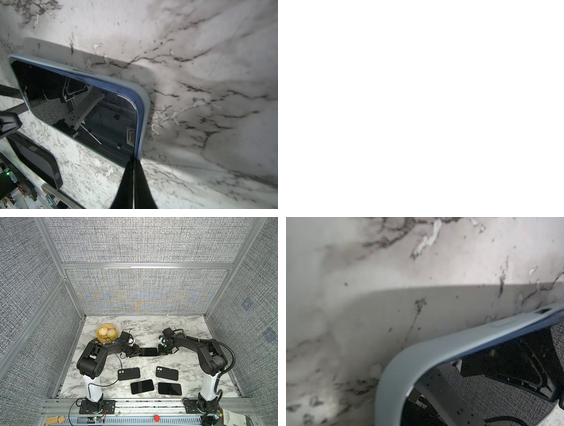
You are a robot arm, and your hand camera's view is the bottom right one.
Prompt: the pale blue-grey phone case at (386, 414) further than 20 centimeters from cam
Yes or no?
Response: no

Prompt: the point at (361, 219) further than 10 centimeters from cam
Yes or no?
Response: no

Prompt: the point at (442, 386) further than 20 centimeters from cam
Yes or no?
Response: no

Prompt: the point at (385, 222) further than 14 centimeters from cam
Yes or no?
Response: no

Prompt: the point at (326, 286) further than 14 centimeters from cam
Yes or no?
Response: no

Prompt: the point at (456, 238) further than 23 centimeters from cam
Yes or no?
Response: no

